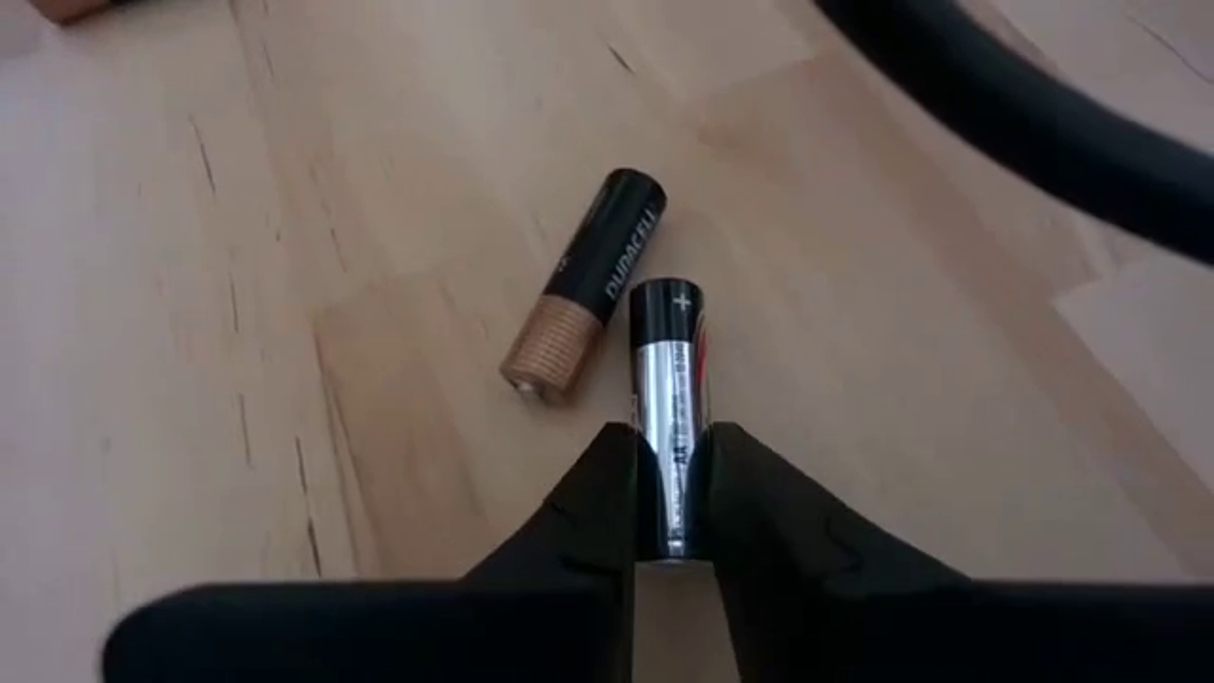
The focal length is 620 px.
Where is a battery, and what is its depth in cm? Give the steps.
Location: (575, 306)
Opposite edges: (527, 396), (645, 175)
Apparent size = √((645 - 527)² + (396 - 175)²) = 251 px
True size ≈ 4.7 cm
Depth = focal length · true size / apparent size = 620 · 4.7 / 251 = 11.6 cm
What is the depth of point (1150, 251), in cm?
12.6
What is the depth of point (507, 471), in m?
0.11
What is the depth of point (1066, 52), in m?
0.15
